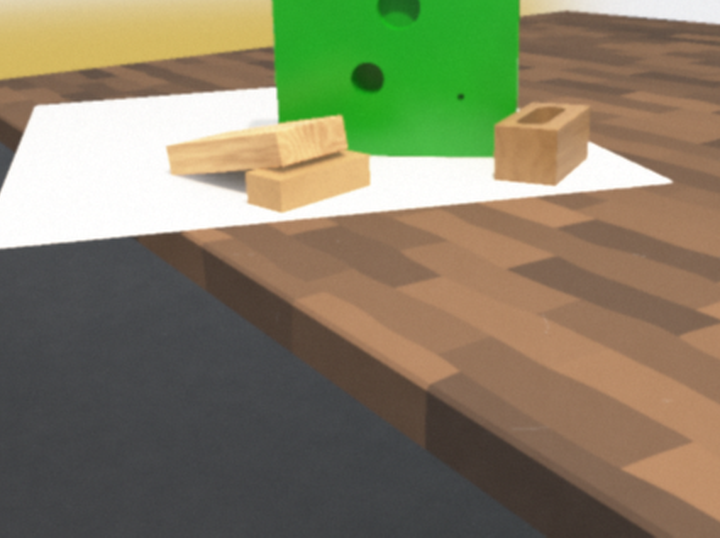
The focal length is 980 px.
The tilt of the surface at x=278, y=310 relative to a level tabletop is 90 degrees.
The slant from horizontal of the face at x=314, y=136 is 78 degrees.
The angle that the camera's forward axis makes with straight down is 69 degrees.
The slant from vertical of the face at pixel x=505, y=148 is 0 degrees.
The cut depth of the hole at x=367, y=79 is 2.2 cm.
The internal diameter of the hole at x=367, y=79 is 2.4 cm.
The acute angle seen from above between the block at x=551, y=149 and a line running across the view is 63 degrees.
